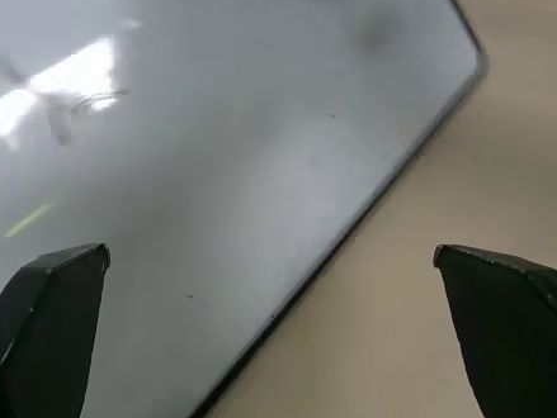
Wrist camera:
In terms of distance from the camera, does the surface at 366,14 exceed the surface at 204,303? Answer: yes
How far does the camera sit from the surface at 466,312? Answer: 0.096 m
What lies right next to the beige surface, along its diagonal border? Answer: A shiny grey-white panel with a dark edge
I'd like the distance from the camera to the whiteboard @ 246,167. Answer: 0.189 m
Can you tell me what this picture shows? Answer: It shows a glossy grey-white panel with a dark edge and a rounded corner beside a plain beige surface, with two dark gripper fingers at the lower left and right.
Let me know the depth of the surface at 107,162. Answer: 0.156 m
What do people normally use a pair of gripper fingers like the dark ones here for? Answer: They are used to grasp and hold objects.
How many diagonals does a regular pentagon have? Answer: Five diagonals
